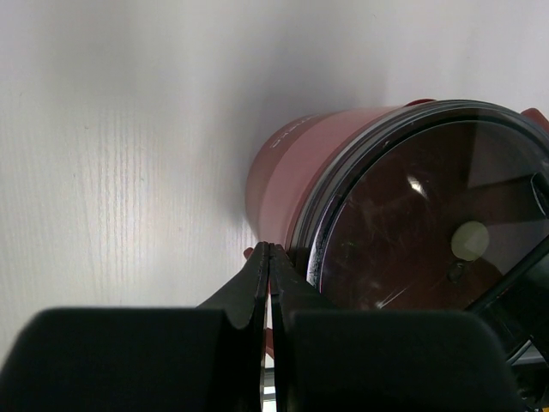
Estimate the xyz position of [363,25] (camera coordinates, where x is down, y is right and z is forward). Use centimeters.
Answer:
(-16.1, 7.7, 29.1)

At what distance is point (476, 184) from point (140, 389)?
0.174 meters

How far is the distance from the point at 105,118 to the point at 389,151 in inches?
8.96

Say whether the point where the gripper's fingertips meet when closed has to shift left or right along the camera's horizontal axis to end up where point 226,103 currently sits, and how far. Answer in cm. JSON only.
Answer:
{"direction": "left", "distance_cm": 3.9}

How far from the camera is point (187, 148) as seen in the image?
0.283 m

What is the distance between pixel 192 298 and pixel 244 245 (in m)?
0.071

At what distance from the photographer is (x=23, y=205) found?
0.869 feet

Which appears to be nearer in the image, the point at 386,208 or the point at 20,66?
the point at 386,208

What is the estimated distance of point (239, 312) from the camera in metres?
0.076

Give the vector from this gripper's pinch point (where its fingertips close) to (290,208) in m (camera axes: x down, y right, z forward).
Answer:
(-0.020, 0.009, 0.006)

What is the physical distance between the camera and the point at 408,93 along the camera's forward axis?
316mm

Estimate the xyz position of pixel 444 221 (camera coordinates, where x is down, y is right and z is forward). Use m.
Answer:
(0.006, 0.084, 0.166)

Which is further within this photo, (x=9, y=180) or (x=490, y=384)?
(x=9, y=180)

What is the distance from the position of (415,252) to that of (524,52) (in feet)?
1.002

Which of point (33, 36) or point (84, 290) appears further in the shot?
point (84, 290)

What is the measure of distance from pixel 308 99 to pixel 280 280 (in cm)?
23.1

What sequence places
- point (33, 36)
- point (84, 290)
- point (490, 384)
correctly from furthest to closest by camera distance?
point (84, 290) → point (33, 36) → point (490, 384)

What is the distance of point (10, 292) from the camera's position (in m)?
0.279

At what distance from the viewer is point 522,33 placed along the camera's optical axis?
32.9 centimetres

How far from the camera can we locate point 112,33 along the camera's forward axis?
250 mm

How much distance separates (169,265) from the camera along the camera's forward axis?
0.999 ft

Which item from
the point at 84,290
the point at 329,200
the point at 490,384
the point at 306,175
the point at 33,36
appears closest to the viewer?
the point at 490,384

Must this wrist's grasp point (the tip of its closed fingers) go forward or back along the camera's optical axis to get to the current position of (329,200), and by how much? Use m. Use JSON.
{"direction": "back", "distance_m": 0.021}

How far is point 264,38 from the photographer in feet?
0.904

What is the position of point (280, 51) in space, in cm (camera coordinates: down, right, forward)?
(-13.3, 0.4, 28.1)

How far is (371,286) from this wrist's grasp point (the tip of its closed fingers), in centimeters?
5.4

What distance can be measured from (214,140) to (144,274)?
13.6 centimetres
